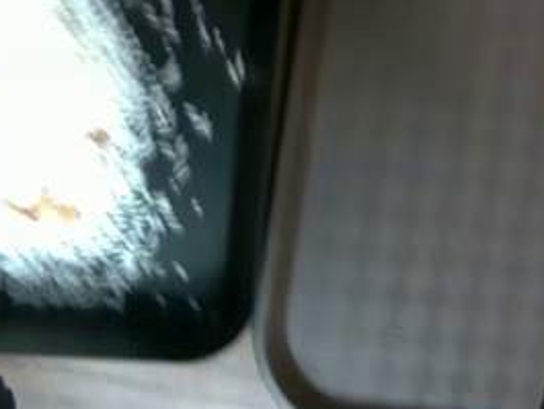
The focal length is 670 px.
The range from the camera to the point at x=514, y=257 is 30.0 cm.
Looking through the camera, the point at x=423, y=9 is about 28.8 cm away.
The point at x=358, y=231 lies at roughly 29.1 cm from the camera.
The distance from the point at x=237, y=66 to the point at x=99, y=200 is 8.0 cm.
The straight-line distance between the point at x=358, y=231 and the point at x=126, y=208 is 9.9 cm.
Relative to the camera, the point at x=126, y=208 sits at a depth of 27.8 cm.
